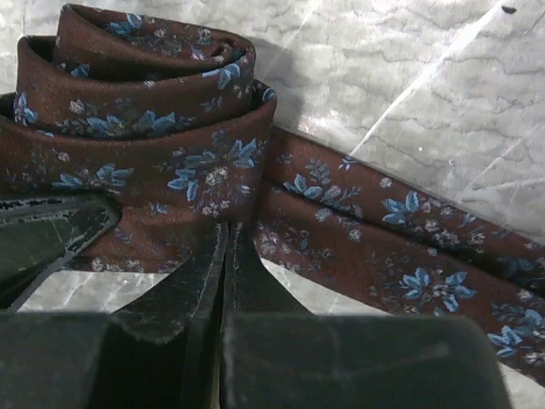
Seen from the camera, the spot at pixel 418,131 lies at a depth of 14.6 centimeters.
The scene depth at the spot at pixel 55,285 is 22.9 centimeters.
Along the camera's viewing axis, the spot at pixel 385,93 is 14.4 centimeters out.
Seen from the camera, the spot at pixel 313,73 lies at a depth of 14.8 centimeters.
Looking through the camera, the spot at pixel 398,298 is about 15.7 centimeters away.
